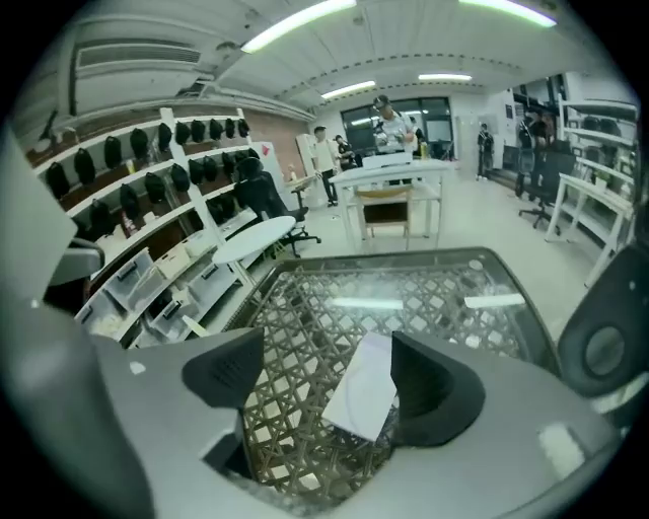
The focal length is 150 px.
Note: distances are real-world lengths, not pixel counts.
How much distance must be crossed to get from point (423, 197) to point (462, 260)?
0.80 meters

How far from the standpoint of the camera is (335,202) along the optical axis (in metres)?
3.22

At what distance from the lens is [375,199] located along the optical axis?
979 mm

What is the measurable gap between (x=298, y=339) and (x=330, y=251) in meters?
1.44

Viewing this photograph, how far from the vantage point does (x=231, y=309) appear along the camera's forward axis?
1302 millimetres

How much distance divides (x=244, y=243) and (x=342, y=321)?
66.5 centimetres

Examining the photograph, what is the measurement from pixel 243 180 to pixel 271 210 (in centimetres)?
39.2

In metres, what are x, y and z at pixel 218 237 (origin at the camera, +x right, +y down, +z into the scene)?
(-1.083, -0.189, 1.313)

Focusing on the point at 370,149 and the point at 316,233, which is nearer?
the point at 316,233

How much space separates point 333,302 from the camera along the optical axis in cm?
30.2

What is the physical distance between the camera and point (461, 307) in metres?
0.20

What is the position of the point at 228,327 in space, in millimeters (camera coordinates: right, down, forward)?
(-231, 166, 299)

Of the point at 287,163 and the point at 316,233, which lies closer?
the point at 316,233

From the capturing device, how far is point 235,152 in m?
1.37

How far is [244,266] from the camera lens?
1.63 metres

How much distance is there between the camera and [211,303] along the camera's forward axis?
1.18 metres

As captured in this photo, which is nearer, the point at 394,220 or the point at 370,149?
the point at 394,220
